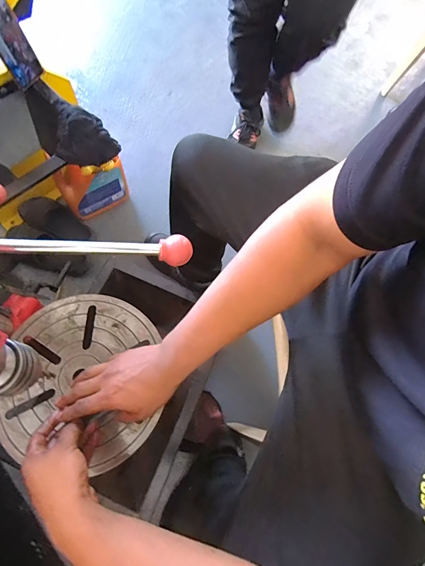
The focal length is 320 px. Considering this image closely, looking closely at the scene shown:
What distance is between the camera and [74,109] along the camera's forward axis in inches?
26.83

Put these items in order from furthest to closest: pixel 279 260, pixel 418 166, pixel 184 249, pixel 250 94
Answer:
pixel 250 94, pixel 279 260, pixel 184 249, pixel 418 166

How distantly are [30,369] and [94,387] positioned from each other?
0.428ft

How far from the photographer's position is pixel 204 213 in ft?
1.771

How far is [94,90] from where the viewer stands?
122.6 cm

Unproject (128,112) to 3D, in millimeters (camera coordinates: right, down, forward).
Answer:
(-326, -665, 1194)

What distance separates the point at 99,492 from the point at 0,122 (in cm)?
86.8

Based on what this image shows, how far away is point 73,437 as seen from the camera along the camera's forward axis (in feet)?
1.257

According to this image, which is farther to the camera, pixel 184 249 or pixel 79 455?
pixel 79 455

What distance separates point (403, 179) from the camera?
209 mm

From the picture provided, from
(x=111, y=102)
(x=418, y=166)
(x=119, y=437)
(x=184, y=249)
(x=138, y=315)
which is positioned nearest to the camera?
(x=418, y=166)

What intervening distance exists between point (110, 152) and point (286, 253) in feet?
1.848

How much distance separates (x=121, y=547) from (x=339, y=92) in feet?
5.131

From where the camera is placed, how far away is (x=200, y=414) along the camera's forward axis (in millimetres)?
848

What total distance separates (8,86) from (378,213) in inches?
34.80

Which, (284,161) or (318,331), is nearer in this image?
(318,331)

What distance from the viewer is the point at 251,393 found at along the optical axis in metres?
0.805

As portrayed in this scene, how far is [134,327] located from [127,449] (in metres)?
0.187

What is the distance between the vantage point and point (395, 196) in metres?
0.218

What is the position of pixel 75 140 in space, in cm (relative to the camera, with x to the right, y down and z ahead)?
(-30.2, -31.6, 67.6)

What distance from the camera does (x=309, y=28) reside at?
0.809 metres

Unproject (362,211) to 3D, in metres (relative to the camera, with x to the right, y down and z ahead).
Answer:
(0.112, -0.054, 0.242)
